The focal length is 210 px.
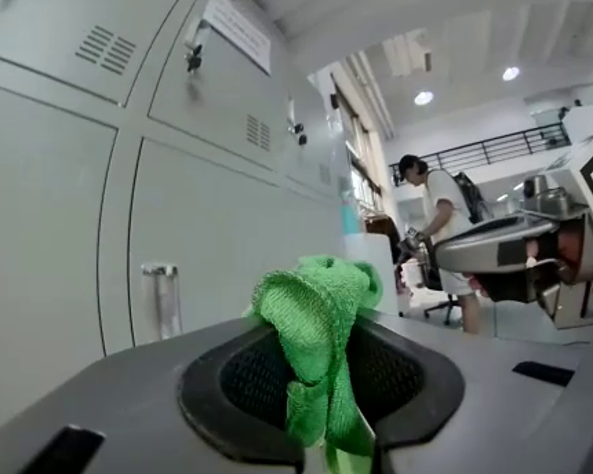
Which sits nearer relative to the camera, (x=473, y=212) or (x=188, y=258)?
(x=188, y=258)

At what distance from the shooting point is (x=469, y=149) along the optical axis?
14.897 ft

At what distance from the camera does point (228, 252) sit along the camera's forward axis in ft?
0.996

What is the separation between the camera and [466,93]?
387.8 centimetres

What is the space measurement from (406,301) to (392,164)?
5423 millimetres

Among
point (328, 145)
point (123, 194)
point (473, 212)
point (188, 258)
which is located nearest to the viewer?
point (123, 194)

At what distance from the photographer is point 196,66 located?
229 mm

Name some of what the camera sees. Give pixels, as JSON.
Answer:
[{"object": "grey locker doors", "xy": [31, 214]}, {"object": "green cloth", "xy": [322, 338]}]

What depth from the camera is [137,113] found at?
0.639 ft

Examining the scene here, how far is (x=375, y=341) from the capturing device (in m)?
0.083

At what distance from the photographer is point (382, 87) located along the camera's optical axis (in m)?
4.128

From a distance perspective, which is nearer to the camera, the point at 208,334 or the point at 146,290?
the point at 208,334

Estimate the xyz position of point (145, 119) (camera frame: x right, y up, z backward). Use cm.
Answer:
(-19.3, 14.1, -20.5)

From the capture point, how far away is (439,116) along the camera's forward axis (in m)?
4.877

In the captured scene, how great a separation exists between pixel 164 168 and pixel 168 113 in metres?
0.082

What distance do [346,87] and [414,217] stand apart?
3.820 meters

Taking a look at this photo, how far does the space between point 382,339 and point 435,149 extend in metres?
6.937

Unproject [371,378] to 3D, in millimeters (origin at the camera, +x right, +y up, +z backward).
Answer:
(34, -69, -88)
